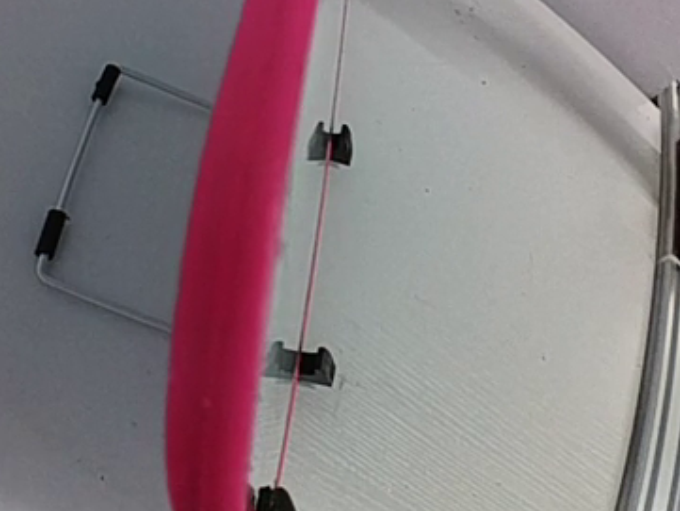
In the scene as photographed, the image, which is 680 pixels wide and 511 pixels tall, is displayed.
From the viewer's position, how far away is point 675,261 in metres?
0.588

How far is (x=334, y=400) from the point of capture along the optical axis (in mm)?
369

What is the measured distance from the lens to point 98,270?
1.094 ft

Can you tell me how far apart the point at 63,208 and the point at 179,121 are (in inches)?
4.01

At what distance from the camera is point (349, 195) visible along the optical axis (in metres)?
0.438

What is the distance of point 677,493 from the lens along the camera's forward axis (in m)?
0.463

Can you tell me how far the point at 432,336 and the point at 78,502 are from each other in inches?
9.57

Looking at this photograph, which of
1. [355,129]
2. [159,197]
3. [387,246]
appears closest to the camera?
[159,197]

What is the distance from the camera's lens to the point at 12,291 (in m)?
0.305

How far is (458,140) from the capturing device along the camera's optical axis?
0.517 meters

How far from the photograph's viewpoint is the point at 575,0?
0.720 m

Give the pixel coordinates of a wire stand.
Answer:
(51, 234)

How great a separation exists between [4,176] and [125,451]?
169mm

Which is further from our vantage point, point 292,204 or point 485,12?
point 485,12

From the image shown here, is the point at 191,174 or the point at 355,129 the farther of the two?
the point at 355,129

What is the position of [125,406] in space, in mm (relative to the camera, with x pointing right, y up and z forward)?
(-108, -79, 311)

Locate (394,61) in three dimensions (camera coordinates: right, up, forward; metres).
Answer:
(0.049, 0.162, 0.523)

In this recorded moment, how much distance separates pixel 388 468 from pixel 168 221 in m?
0.196
